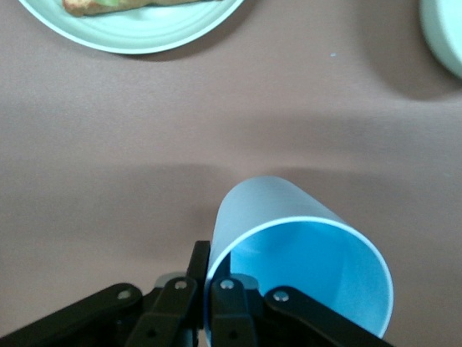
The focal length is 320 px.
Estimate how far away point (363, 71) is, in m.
0.25
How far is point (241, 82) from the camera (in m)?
0.25
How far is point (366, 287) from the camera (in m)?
0.14
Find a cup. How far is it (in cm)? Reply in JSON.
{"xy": [282, 238], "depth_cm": 20.7}
